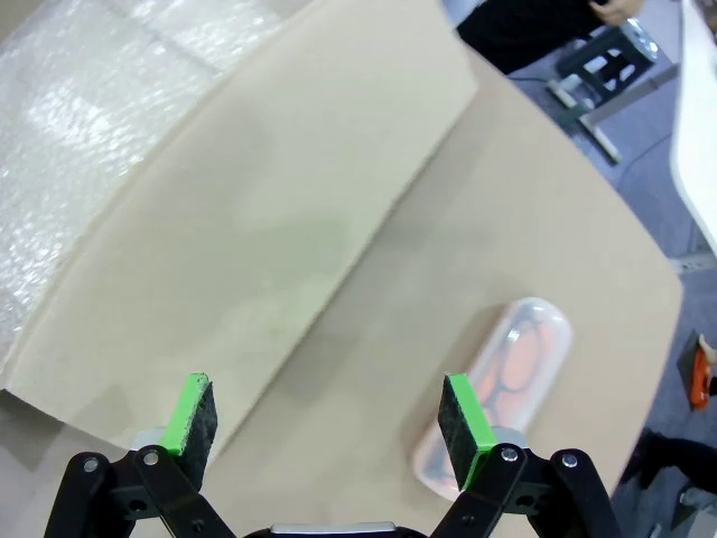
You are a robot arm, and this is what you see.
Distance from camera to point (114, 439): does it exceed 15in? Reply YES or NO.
NO

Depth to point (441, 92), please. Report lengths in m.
0.261m

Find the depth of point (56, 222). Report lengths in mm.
205mm

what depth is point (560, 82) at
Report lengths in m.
1.559m

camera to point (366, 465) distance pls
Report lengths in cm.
25.8cm

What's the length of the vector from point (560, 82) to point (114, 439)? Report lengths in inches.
78.8in

